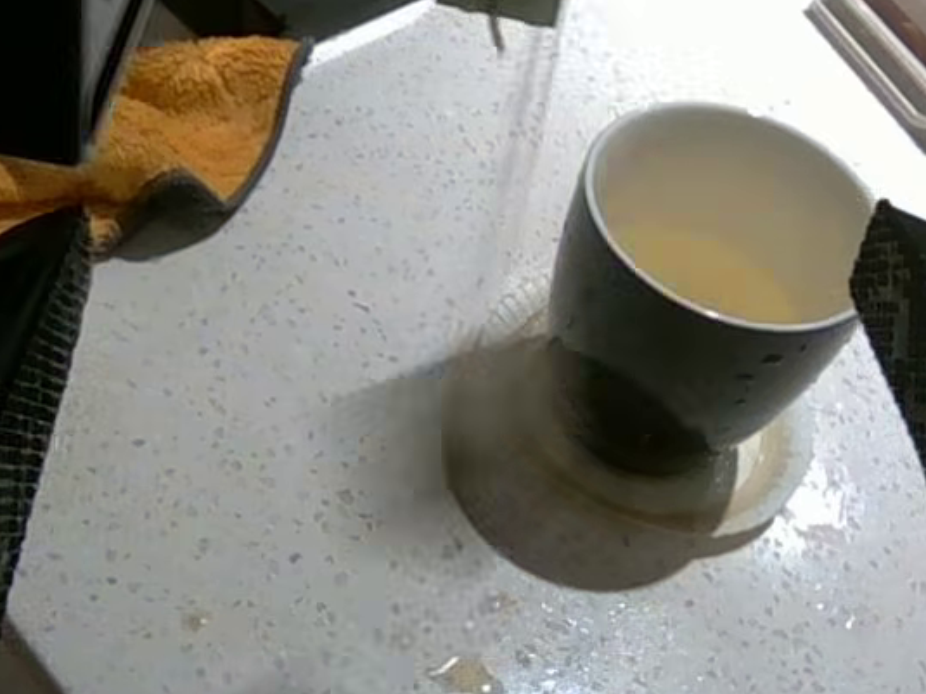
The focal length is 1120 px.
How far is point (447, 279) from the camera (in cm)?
42.1
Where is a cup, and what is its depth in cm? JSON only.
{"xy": [720, 210], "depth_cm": 36.1}
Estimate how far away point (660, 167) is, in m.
0.35
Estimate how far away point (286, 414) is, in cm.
37.5
